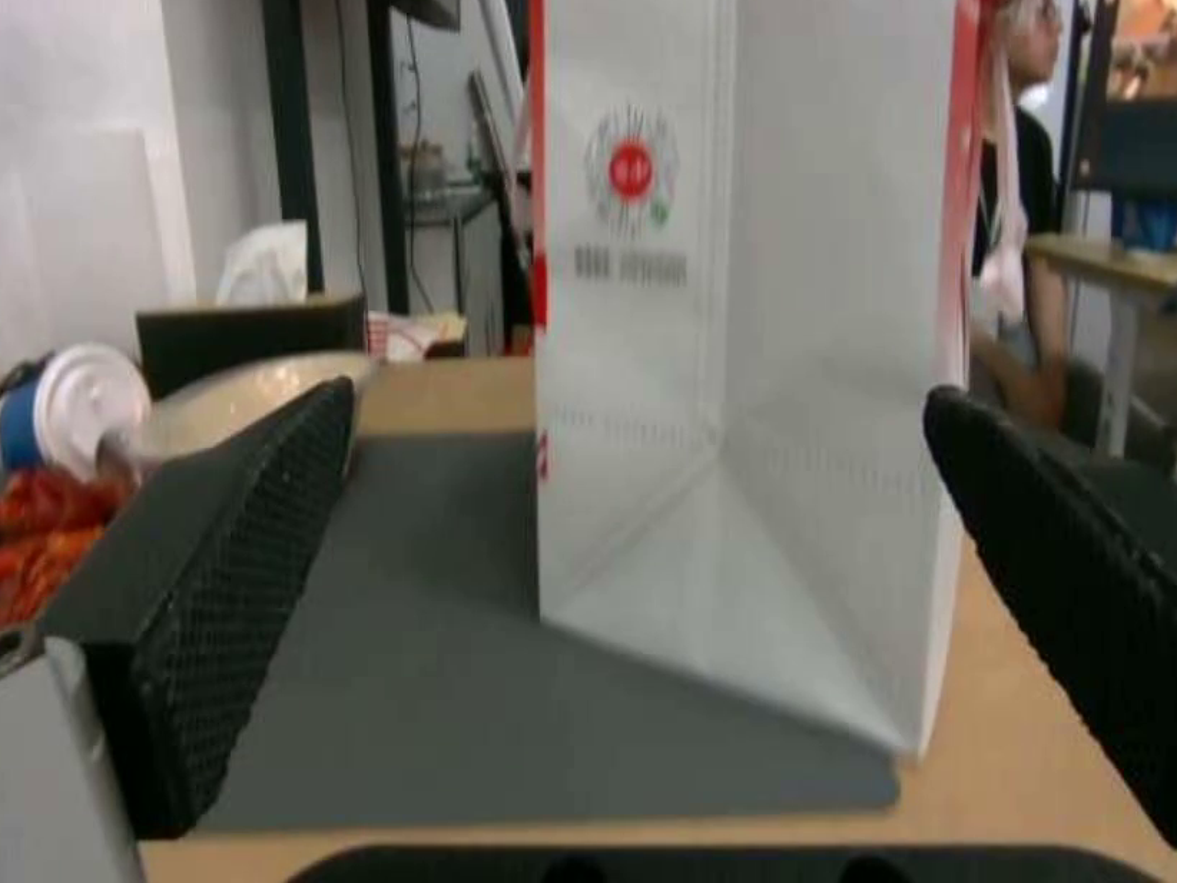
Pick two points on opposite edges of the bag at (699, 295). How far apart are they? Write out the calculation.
Actual size ≈ 18.0 cm
Edge pixels: (546, 290), (961, 304)
Apparent size = √((961 - 546)² + (304 - 290)²) = 415 px
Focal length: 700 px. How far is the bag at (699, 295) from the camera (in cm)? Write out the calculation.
Depth = focal length · actual size / apparent size = 700 · 18.0 / 415 = 30.4 cm
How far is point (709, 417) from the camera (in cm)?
31.6
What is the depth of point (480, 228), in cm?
236.9
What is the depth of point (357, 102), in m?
1.300
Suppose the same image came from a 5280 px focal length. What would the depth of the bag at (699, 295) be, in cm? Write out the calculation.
Depth = focal length · actual size / apparent size = 5280 · 18.0 / 415 = 229.0 cm
